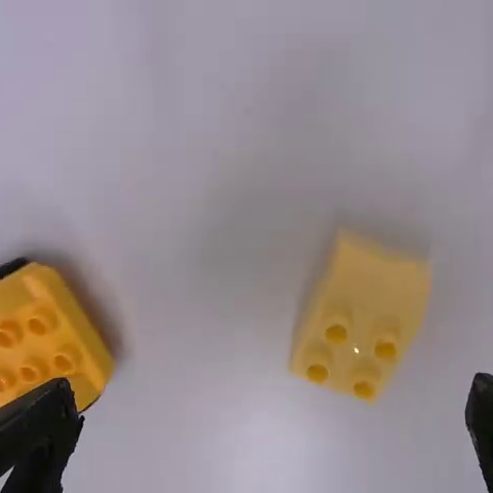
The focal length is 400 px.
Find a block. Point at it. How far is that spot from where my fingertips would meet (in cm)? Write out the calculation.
Where the fingertips would meet: pixel (272, 399), depth ≈ 9.5 cm
Block: pixel (363, 317), depth ≈ 12.7 cm
Ahead = object depth − fingertip depth = 12.7 − 9.5 = 3.2 cm
Right of the fingertips ≈ 2.9 cm
Down from the fingertips ≈ -1.4 cm
Total distance = √(ahead² + right² + down²) = √(3.2² + 2.9² + (-1.4)²) = 4.5 cm
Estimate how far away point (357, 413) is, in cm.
16.8
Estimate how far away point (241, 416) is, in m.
0.175
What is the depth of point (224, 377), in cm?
16.8
